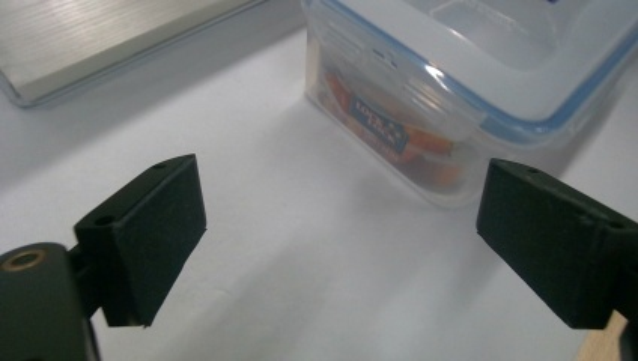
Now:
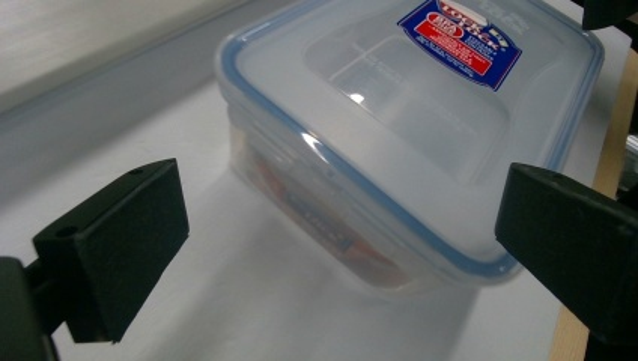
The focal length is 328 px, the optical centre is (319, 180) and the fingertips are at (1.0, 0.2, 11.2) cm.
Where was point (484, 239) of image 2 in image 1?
[532, 111]
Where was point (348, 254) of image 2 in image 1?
[404, 156]
